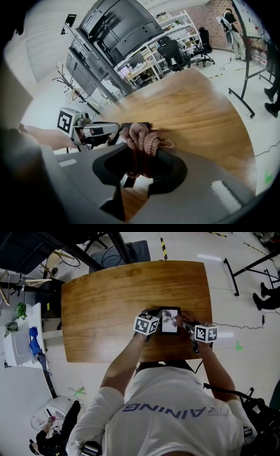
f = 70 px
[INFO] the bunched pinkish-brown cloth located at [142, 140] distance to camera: 9 centimetres
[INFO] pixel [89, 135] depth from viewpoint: 16 centimetres
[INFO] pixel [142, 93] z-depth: 36 centimetres
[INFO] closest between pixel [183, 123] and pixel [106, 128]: pixel [183, 123]
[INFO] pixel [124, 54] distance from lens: 39 centimetres
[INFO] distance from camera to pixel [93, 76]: 48 centimetres
